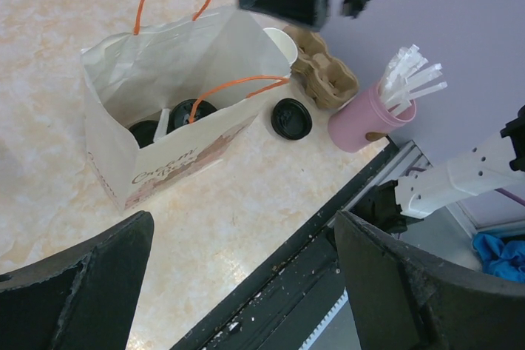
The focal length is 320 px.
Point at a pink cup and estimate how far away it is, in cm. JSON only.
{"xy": [362, 123], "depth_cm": 66.7}
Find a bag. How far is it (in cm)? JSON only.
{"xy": [168, 64], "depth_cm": 42.3}
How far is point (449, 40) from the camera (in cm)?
67.6
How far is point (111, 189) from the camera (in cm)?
46.6
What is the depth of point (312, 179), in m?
0.684
